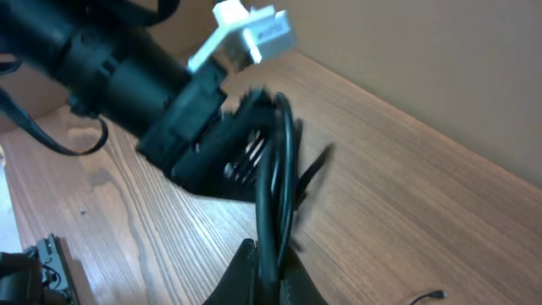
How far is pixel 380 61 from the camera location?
642 millimetres

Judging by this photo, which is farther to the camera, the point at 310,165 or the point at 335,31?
the point at 335,31

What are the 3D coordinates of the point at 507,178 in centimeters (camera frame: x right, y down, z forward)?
(46.0, 5.1, 52.2)

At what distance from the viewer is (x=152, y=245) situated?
0.481 metres

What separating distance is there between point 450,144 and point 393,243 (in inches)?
10.82

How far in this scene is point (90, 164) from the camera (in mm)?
606

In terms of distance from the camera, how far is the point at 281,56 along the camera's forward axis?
0.834 metres

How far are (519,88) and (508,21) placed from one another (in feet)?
0.373

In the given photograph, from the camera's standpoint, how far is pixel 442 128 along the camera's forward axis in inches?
23.91

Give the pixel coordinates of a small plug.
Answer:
[433,294]

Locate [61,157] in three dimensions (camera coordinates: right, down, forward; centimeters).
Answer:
(-47.5, 1.2, 62.6)

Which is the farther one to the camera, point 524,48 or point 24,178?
point 24,178

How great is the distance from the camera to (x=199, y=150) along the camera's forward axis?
137mm

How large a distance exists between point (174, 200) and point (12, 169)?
404 mm

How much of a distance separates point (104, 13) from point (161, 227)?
428 mm

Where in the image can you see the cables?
(273, 195)

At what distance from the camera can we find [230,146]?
0.140 m

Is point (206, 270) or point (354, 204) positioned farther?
point (354, 204)

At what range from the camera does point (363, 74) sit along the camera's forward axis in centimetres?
70.3
